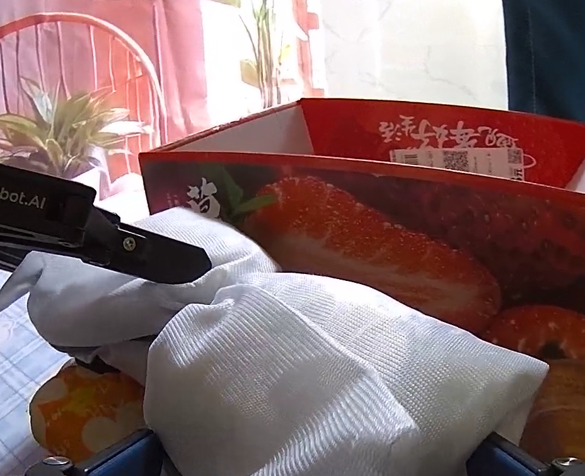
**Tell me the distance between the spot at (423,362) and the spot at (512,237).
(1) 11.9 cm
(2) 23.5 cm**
(1)

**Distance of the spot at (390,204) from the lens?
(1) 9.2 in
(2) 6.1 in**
(1)

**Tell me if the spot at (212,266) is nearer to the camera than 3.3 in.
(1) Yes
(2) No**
(2)

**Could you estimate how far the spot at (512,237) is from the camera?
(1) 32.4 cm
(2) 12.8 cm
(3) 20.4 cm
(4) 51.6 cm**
(3)

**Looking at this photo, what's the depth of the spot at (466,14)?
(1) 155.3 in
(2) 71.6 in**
(2)

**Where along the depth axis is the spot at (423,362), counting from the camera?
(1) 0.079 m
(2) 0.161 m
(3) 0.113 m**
(3)

